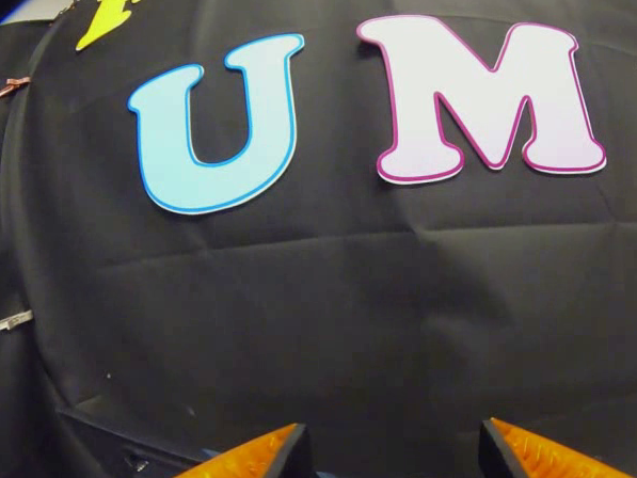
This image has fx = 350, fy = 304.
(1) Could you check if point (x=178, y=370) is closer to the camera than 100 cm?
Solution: Yep.
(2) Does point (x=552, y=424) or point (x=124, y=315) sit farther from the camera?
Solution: point (x=124, y=315)
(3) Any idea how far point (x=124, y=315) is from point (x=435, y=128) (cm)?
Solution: 63.1
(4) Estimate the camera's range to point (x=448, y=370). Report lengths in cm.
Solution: 45.9
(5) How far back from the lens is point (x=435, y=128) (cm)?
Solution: 43.4
